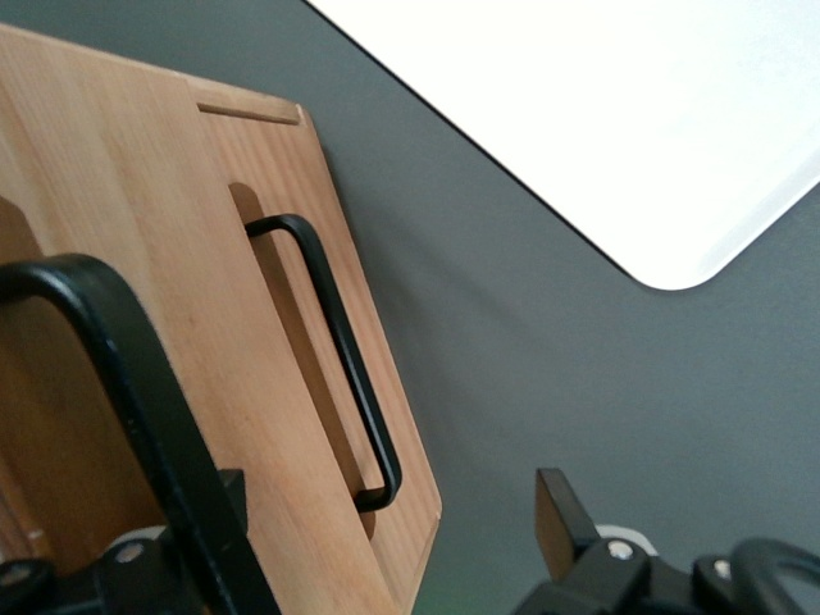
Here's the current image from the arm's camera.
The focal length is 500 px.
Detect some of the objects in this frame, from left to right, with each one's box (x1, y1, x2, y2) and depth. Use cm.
1. wooden drawer cabinet: [0, 27, 441, 615], 19.2 cm
2. white tray: [311, 0, 820, 290], 30.3 cm

